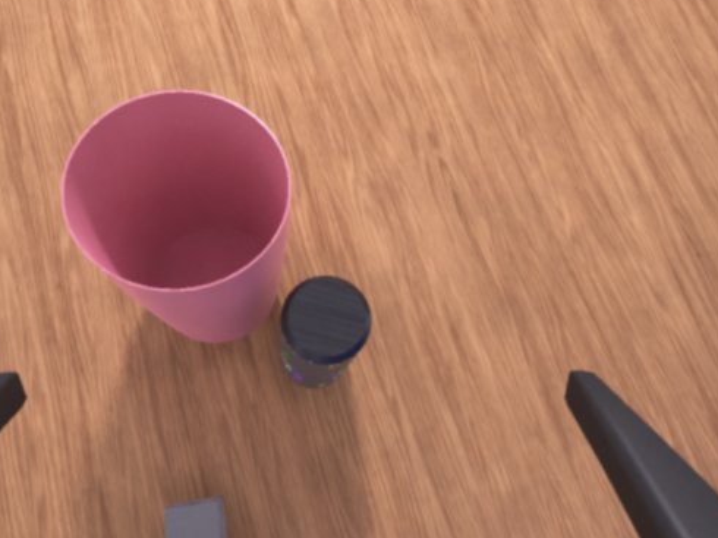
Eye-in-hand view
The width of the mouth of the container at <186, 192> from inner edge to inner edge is 4.4 inches.
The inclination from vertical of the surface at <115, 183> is 2°.
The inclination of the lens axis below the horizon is 70°.
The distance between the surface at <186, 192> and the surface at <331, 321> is 6.4 inches.
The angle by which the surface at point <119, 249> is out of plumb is 3°.
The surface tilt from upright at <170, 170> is 3°.
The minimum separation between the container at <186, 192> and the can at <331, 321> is 0.6 inches.
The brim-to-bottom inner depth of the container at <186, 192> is 6.6 inches.
